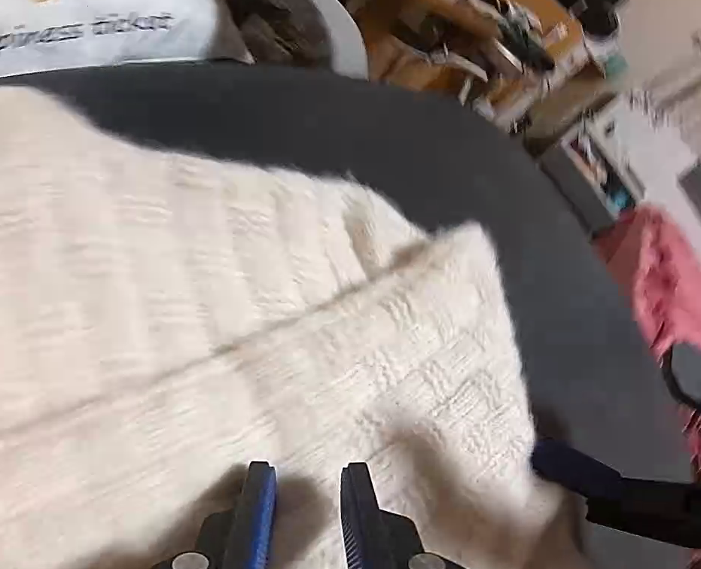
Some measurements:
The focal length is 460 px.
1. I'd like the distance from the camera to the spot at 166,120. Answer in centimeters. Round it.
20
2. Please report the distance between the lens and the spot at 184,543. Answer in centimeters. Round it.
9
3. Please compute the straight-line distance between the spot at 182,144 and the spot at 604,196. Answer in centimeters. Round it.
255
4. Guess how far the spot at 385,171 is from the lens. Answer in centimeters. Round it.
29
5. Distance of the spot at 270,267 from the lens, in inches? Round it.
6
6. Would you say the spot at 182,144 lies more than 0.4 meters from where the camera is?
no
